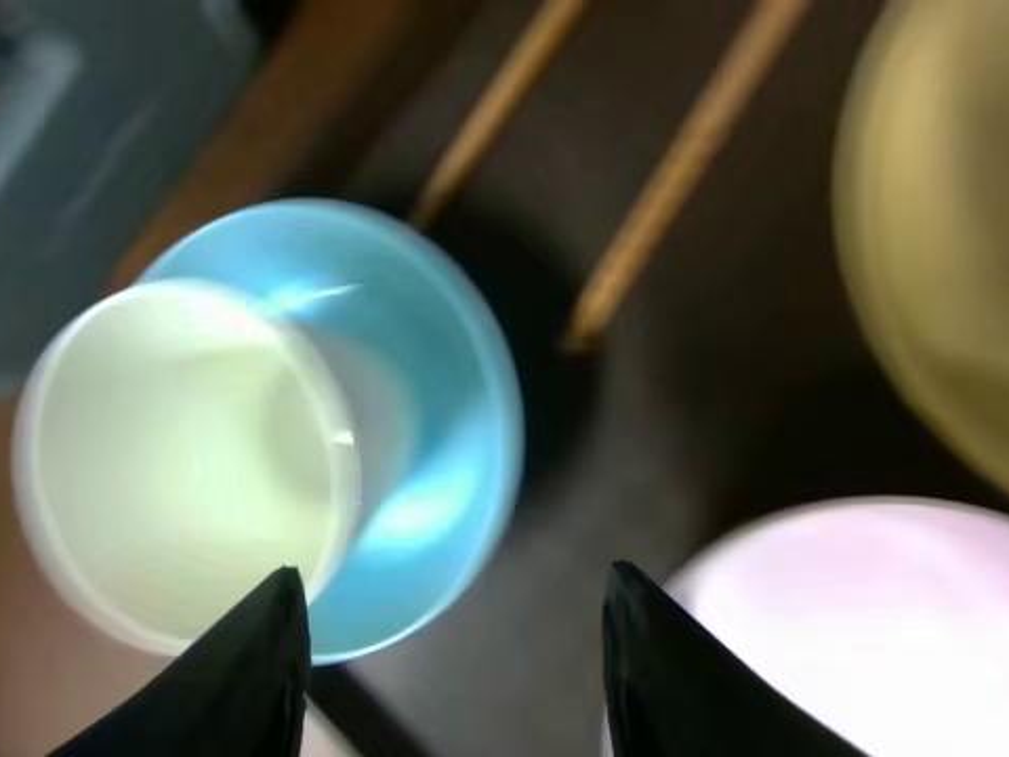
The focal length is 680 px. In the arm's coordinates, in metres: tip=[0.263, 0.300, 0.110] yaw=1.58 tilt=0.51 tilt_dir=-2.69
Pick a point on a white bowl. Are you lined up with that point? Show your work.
White bowl: pixel (869, 633)
Going straight down, the gripper lands at: (532, 499)
Offset right in the image ≈ 0.088 m
Offset up in the image ≈ -0.030 m
Image right, in the arm's axes = (cos(yaw), sin(yaw)) = (cos(1.58), sin(1.58)) = (-0.009, 1.000)
Image up, in the arm's axes = (-sin(yaw), cos(yaw)) = (-1.000, -0.009)
Move = offset right · image right + offset up · image up = 0.088 · (-0.009, 1.000) + (-0.030) · (-1.000, -0.009) = (0.029, 0.088) m
Goal = tip + move = (0.263, 0.300) + (0.029, 0.088) = (0.292, 0.388) m
Length of the move = √(0.029² + 0.088²) = 0.093 m
Lined up (within 0.02 m)? 0.093 ≥ 0.02, so no
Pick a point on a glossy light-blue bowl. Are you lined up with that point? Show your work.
Glossy light-blue bowl: pixel (417, 430)
Going straight down, the gripper lands at: (532, 499)
Offset right in the image ≈ -0.034 m
Offset up in the image ≈ 0.021 m
Image right, in the arm's axes = (cos(yaw), sin(yaw)) = (cos(1.58), sin(1.58)) = (-0.009, 1.000)
Image up, in the arm's axes = (-sin(yaw), cos(yaw)) = (-1.000, -0.009)
Move = offset right · image right + offset up · image up = -0.034 · (-0.009, 1.000) + 0.021 · (-1.000, -0.009) = (-0.021, -0.034) m
Goal = tip + move = (0.263, 0.300) + (-0.021, -0.034) = (0.242, 0.266) m
Length of the move = √((-0.021)² + (-0.034)²) = 0.040 m
Lined up (within 0.02 m)? 0.040 ≥ 0.02, so no
